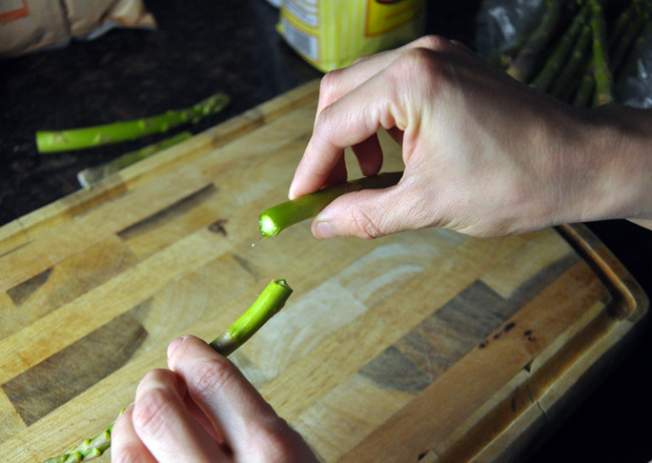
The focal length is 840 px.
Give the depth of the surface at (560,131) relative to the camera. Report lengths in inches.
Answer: 15.0 in.
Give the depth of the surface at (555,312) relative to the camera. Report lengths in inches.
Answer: 18.8 in.
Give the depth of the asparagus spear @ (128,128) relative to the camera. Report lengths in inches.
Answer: 22.9 in.
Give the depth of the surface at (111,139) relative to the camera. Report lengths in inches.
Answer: 22.8 in.
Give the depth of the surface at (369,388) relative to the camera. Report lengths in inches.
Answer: 17.5 in.
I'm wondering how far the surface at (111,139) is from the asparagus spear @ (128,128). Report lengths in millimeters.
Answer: 14 mm.
